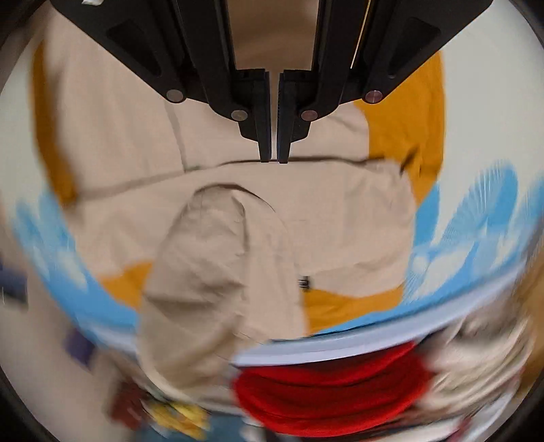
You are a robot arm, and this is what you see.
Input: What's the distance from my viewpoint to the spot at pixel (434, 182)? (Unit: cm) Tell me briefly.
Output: Roughly 19.3 cm from the viewpoint.
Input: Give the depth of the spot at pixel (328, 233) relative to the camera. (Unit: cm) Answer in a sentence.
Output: I'd say 23.2 cm.
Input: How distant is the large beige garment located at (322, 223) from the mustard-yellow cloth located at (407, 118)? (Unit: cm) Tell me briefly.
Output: About 15.0 cm.
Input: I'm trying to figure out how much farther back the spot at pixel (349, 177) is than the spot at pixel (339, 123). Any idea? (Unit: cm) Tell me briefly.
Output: Roughly 2.7 cm.
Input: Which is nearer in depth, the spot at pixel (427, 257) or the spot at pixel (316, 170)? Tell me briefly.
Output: Looks like the spot at pixel (316, 170).
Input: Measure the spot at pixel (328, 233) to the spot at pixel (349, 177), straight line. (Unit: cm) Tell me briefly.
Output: roughly 6.9 cm
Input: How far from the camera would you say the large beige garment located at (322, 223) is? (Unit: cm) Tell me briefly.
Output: Looks like 22.7 cm.
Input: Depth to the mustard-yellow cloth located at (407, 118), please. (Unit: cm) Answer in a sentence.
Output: It's roughly 16.7 cm from the lens.
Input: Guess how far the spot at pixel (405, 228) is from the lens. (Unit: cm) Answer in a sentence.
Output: That's 20.7 cm.
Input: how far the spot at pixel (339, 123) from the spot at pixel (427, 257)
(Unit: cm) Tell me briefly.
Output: About 27.9 cm, straight-line.
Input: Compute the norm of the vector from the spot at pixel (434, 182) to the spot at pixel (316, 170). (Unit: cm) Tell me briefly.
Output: 14.9 cm
